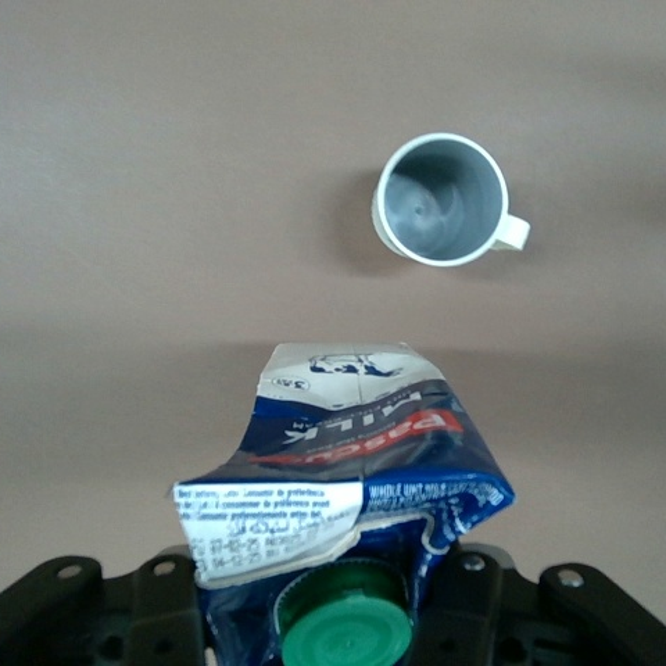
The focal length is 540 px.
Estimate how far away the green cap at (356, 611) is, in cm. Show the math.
Actual size ≈ 2.7 cm
Opposite edges: (276, 611), (407, 611)
Size in the image = 407 - 276 = 131 px
Depth = focal length × actual size / size in the image = 540 × 2.7 / 131 = 11.1 cm
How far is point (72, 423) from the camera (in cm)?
43.2
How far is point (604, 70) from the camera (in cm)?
42.3
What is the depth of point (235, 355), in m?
0.435
